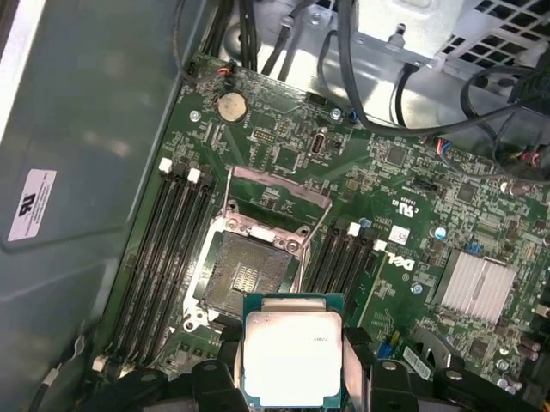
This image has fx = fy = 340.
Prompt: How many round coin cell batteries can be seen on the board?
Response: There is one coin cell battery.

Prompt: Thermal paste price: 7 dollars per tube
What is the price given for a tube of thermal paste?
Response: 7 dollars

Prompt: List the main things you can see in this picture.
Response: Green circuit board, processor, socket, memory slots, heatsink, coin cell battery, cables, metal case, black gripper

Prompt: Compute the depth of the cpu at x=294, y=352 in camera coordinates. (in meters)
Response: Roughly 0.143m from the viewpoint.

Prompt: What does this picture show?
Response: A black gripper holds a processor above a green motherboard inside a metal computer case.

